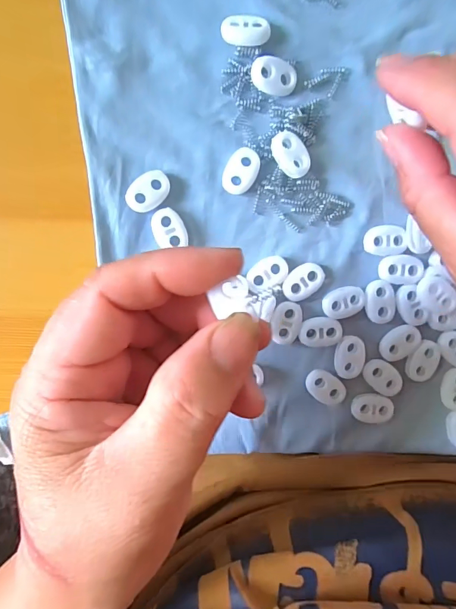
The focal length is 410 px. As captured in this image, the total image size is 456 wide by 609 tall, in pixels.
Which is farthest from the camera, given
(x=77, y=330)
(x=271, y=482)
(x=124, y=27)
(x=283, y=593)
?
(x=271, y=482)

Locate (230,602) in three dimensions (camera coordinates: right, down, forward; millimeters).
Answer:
(1, 120, 166)

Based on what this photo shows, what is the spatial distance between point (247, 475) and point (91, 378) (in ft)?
0.43

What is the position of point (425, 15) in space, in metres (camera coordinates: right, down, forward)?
(0.095, -0.138, 0.198)

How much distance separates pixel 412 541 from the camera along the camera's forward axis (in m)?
0.17

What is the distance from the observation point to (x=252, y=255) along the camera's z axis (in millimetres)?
211

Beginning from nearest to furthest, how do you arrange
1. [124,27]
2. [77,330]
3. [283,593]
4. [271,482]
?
1. [77,330]
2. [283,593]
3. [124,27]
4. [271,482]

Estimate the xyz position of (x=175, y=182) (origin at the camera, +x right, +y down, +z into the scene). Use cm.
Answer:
(-2.5, -6.0, 20.1)

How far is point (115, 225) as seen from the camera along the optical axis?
0.20 m

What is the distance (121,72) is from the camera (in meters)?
0.19

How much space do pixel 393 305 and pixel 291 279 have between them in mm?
55

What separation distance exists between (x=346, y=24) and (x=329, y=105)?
0.04 m

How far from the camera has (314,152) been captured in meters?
0.20

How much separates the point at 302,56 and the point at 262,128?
37 mm

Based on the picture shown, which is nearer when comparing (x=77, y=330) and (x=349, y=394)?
(x=77, y=330)

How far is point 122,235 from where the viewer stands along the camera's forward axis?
20.2cm

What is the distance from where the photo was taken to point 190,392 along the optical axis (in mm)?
113

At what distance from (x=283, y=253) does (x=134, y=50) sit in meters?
0.12

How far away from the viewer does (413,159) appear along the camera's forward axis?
0.14 m

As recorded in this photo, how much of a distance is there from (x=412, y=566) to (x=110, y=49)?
25.9 cm

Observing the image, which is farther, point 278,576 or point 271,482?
point 271,482

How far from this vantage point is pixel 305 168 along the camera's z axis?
7.79 inches
